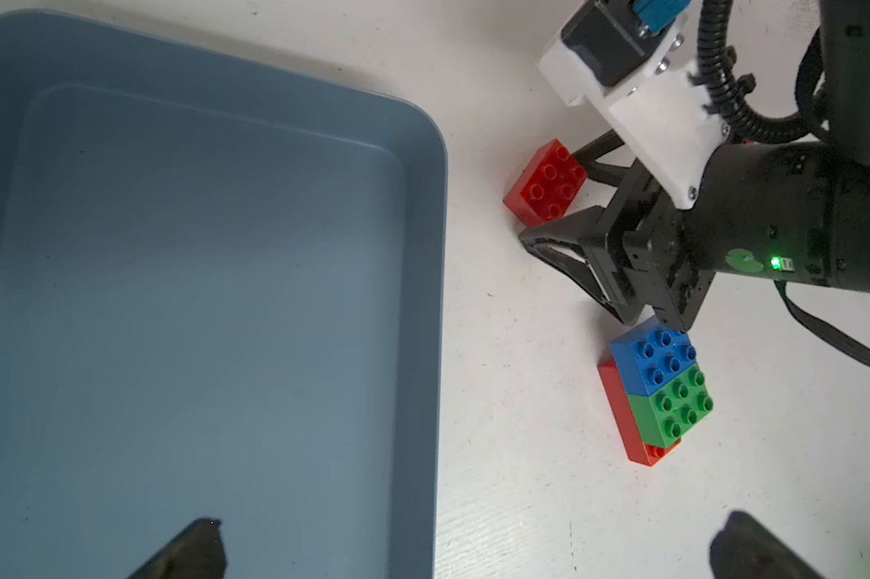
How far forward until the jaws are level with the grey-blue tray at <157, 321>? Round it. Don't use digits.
Twelve centimetres.
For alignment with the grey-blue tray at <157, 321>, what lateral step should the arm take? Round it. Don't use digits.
Fourteen centimetres to the left.
